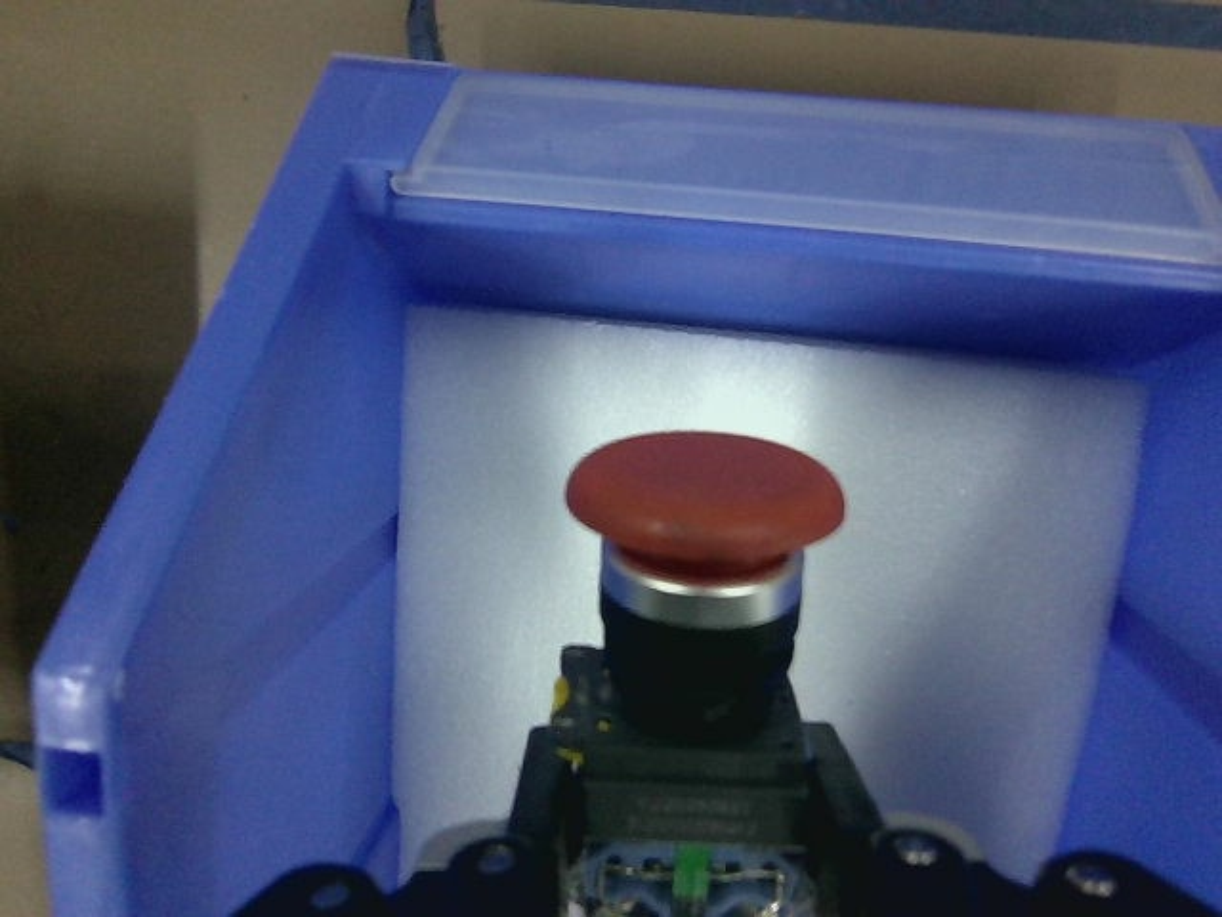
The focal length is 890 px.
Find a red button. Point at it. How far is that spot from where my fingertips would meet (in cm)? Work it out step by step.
Where the fingertips would meet: pixel (680, 778), depth ≈ 16.0 cm
Red button: pixel (701, 507), depth ≈ 12.9 cm
Forward = object depth - fingertip depth = 12.9 - 16.0 = -3.1 cm
Right of the fingertips ≈ 0.1 cm
Down from the fingertips ≈ -5.1 cm
Distance = √(forward² + right² + down²) = √((-3.1)² + 0.1² + (-5.1)²) = 6.0 cm
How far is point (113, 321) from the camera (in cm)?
25.2
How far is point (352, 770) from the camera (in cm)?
21.0
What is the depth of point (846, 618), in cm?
21.9
